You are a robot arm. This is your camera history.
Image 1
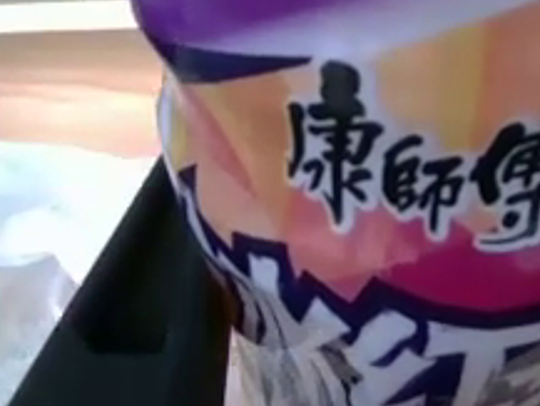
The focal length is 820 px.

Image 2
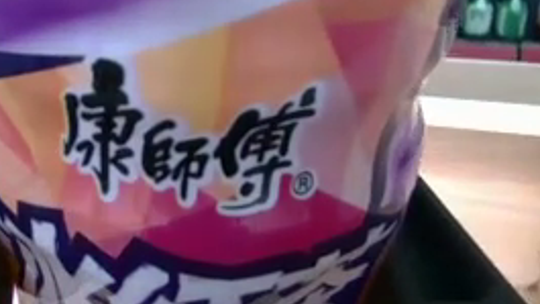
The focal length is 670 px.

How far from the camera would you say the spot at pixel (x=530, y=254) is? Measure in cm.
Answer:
58.3
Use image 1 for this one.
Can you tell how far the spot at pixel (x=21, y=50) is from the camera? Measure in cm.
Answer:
68.4
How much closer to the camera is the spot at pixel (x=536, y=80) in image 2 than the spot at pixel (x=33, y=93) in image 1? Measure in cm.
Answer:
19.1
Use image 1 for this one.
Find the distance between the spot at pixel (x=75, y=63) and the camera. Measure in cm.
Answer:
67.1
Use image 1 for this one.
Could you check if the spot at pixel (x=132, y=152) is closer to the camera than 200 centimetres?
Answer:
Yes.
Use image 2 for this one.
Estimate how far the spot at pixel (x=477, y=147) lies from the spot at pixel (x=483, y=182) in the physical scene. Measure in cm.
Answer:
2.9
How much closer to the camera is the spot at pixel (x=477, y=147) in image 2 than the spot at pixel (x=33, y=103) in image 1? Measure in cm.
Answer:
13.9
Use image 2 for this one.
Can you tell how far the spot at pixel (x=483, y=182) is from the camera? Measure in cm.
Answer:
57.1
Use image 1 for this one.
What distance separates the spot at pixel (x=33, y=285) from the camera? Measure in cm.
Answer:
52.1
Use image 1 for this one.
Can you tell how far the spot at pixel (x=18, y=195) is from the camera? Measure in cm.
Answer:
51.1
